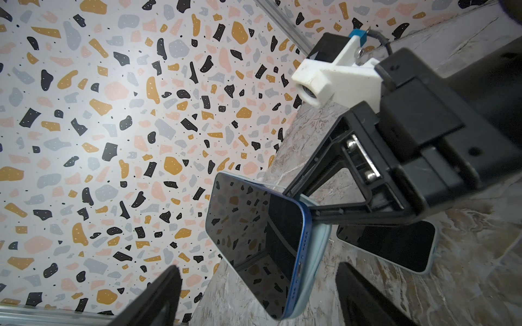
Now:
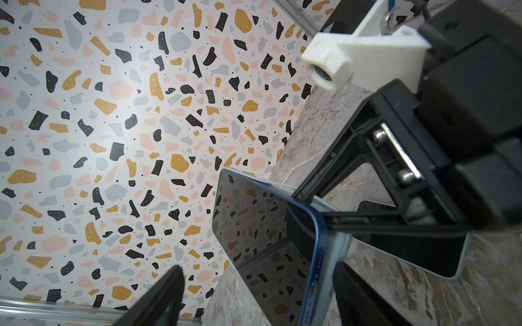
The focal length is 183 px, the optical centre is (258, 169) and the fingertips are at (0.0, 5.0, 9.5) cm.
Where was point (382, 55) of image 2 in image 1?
[355, 81]
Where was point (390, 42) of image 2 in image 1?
[360, 72]
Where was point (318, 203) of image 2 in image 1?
[304, 199]
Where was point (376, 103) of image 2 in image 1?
[349, 119]
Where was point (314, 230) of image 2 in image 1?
[301, 220]
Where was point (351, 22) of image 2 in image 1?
[332, 52]
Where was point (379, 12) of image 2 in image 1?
[353, 47]
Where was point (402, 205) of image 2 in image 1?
[367, 195]
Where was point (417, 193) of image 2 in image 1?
[379, 189]
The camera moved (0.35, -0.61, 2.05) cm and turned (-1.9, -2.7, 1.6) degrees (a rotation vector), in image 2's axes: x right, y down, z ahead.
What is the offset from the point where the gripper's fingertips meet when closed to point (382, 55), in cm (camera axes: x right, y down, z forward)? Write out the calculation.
In image 1: (355, 81)
Lens distortion: small
With the camera's turn undone = (355, 81) rotated by (1.9, 2.7, -1.6) degrees = (365, 68)
Disparity in x = 365 − 382 = -17 px
Pixels from centre = 365 − 258 = 107 px
Depth = (focal length × move right − pixels from centre × move ahead) / disparity = (183 × 0.35 − 107 × 2.05) / (-17) = (64.05 − 219.35) / (-17) = -155.3 / (-17) = 9.1 cm
Right of the camera ≈ 6.2 cm
Down from the camera ≈ -5.3 cm
From the fingertips = (right, down, depth) − fingertips = (6.2, -5.3, 9.1) − (0.0, 5.0, 9.5) = (6.2, -10.3, -0.4) cm
Between the fingers? no
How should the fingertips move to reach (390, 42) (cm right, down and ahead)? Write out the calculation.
In image 1: (360, 72)
Lens distortion: small
With the camera's turn undone = (360, 72) rotated by (1.9, 2.7, -1.6) degrees = (371, 58)
Disparity in x = 371 − 390 = -19 px
Pixels from centre = 371 − 258 = 113 px
Depth = (focal length × move right − pixels from centre × move ahead) / disparity = (183 × 0.35 − 113 × 2.05) / (-19) = (64.05 − 231.65) / (-19) = -167.6 / (-19) = 8.8 cm
Right of the camera ≈ 6.4 cm
Down from the camera ≈ -5.7 cm
From the fingertips = (right, down, depth) − fingertips = (6.4, -5.7, 8.8) − (0.0, 5.0, 9.5) = (6.4, -10.7, -0.7) cm
Between the fingers? no
